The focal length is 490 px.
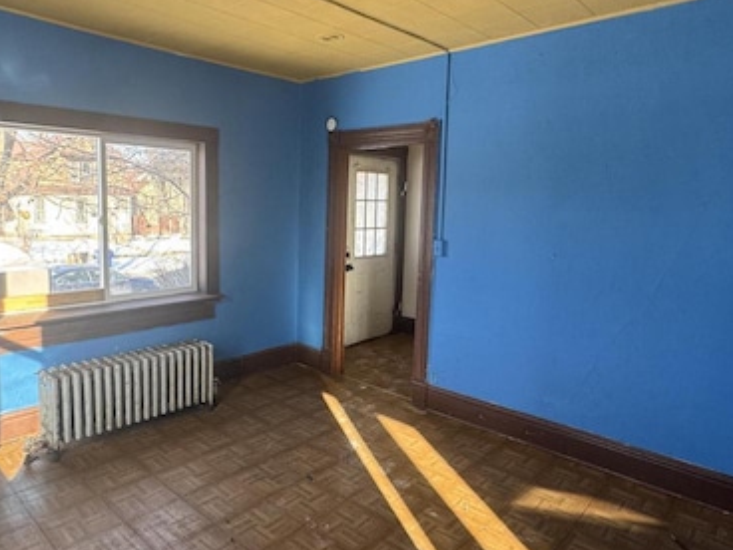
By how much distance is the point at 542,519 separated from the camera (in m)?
2.57

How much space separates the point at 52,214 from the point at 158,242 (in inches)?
31.3

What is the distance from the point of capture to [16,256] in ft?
9.18

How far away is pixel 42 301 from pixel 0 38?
1.58 meters

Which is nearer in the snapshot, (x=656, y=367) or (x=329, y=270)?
(x=656, y=367)

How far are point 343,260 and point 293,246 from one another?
0.56m

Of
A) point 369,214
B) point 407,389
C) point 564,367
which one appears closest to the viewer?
point 564,367

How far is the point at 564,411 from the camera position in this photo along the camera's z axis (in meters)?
3.19

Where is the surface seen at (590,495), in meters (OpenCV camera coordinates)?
(1.16, 1.17, 2.82)

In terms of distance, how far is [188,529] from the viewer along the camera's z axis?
7.35 feet

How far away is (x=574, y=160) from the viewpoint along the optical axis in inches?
120

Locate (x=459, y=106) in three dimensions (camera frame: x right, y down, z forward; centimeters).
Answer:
(61, -118, 345)

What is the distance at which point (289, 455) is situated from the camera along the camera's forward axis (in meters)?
2.95

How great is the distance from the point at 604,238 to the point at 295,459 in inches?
87.1

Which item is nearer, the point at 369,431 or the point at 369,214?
the point at 369,431

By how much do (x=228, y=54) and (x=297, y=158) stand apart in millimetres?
1182

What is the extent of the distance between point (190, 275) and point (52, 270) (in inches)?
41.7

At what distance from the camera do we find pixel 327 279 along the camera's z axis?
14.4 ft

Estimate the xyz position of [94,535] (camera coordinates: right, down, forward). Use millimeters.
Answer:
(-1256, 1181, 2135)

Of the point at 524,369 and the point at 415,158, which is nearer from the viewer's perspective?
the point at 524,369

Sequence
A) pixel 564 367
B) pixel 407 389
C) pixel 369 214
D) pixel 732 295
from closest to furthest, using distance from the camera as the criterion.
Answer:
pixel 732 295
pixel 564 367
pixel 407 389
pixel 369 214

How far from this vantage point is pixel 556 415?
3.22 metres

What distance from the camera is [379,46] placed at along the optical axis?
3.33 meters
